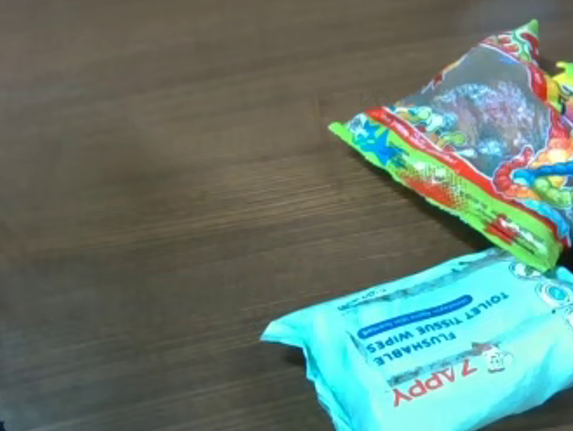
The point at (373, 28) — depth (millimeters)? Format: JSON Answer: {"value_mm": 424}
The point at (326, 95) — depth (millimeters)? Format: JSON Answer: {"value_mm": 373}
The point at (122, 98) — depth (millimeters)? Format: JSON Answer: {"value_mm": 393}
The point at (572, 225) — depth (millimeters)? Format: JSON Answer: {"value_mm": 247}
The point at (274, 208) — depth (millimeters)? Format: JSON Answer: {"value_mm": 308}
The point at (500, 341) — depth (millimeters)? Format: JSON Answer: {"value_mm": 203}
